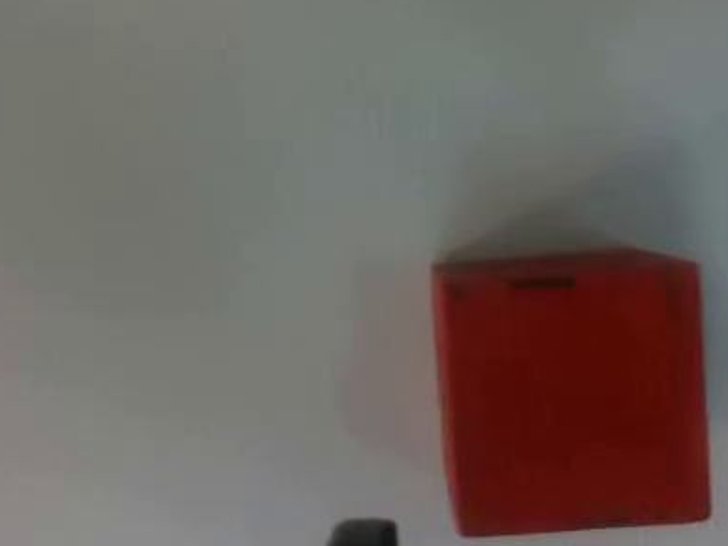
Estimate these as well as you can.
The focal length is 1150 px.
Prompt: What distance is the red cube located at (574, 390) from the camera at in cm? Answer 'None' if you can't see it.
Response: The red cube located at (574, 390) sits about 21.0 cm away.

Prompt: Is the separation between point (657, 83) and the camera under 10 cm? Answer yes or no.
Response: no

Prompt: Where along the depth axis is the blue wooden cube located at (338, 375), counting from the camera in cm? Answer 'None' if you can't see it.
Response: None

